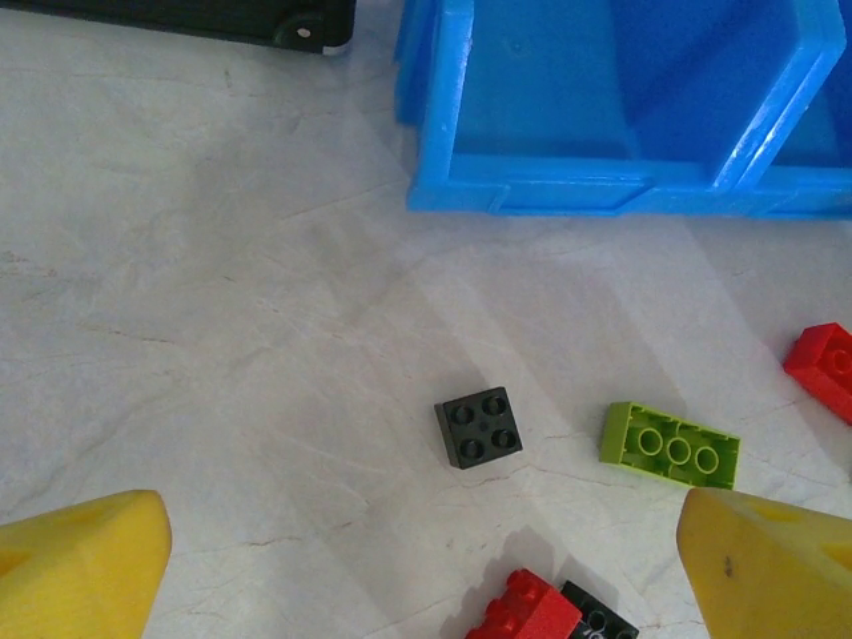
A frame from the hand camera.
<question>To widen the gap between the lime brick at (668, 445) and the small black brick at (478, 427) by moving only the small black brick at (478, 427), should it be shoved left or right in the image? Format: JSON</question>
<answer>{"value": "left"}</answer>
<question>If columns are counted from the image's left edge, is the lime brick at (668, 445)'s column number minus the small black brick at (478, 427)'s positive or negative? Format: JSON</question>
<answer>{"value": "positive"}</answer>
